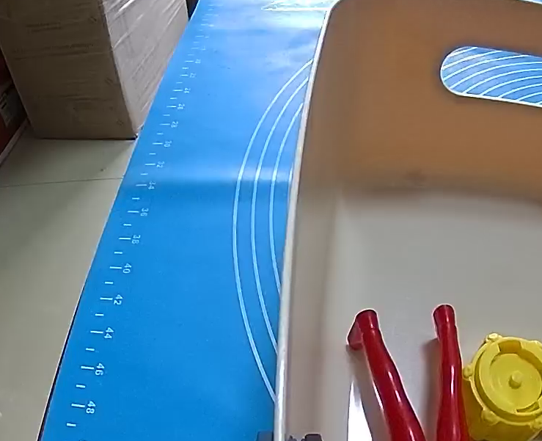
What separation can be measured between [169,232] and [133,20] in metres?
0.800

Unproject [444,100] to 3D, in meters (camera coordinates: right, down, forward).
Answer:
(0.091, -0.066, 0.278)

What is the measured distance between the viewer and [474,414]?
20.2cm

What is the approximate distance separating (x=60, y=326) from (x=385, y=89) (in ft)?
2.211

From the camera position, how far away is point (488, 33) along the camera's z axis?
25.0 cm

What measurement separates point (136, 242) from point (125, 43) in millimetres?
770

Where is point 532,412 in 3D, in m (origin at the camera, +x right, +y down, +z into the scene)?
(0.106, 0.075, 0.194)

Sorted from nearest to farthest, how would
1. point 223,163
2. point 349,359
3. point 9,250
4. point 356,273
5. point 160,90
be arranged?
point 349,359, point 356,273, point 223,163, point 160,90, point 9,250

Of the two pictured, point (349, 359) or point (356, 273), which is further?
point (356, 273)

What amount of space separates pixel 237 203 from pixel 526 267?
0.161m

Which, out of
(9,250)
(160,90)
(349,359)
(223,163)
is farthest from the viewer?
(9,250)

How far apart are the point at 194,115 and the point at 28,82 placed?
79.1cm

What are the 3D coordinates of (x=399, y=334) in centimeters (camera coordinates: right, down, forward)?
(6.0, 5.2, 24.8)

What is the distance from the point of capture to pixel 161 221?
299mm

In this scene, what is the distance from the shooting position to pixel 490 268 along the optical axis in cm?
27.1

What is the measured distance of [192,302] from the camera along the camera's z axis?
262 mm

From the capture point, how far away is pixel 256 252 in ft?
0.919

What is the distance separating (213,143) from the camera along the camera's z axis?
0.341m

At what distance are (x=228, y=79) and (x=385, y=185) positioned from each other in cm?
15.2

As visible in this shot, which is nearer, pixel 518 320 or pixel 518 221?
pixel 518 320

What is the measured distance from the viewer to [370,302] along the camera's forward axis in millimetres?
260

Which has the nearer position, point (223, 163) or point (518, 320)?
point (518, 320)

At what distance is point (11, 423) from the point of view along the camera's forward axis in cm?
67.7
